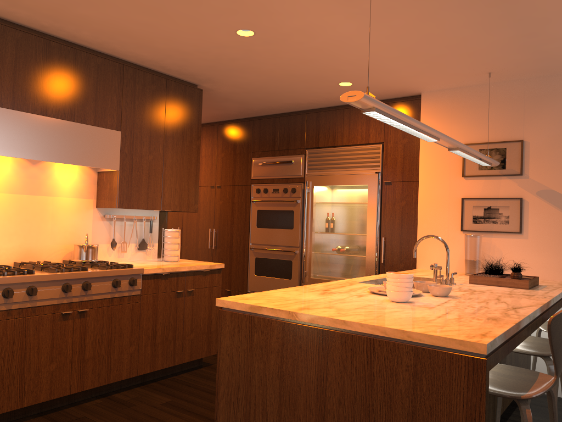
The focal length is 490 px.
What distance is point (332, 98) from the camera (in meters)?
4.96

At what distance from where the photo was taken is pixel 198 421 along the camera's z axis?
3146 millimetres

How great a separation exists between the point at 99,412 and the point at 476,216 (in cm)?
337

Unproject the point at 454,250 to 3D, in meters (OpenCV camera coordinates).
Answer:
(1.57, 0.36, 4.40)

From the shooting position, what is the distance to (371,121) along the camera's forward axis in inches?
196

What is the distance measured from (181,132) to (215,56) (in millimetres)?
895

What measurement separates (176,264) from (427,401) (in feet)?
9.32

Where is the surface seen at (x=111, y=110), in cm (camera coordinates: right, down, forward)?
(-135, -80, 387)

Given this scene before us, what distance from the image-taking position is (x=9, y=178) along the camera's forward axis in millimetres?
3543

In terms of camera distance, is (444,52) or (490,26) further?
(444,52)

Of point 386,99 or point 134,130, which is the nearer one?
point 134,130

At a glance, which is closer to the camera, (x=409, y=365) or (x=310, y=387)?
(x=409, y=365)

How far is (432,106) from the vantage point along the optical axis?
15.0 feet

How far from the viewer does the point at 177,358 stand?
4.01m

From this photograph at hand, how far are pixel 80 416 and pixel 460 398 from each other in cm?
251

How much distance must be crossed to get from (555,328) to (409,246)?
292cm

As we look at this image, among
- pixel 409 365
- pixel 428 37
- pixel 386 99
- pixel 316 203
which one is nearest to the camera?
pixel 409 365

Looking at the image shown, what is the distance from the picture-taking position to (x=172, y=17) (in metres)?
3.13

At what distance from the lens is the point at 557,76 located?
397 cm

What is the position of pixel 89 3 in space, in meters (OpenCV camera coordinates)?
(-1.17, -1.26, 2.96)

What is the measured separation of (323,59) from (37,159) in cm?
223

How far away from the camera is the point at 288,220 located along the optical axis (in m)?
5.55

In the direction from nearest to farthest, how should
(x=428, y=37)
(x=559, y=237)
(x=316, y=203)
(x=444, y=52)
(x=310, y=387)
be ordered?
1. (x=310, y=387)
2. (x=428, y=37)
3. (x=444, y=52)
4. (x=559, y=237)
5. (x=316, y=203)
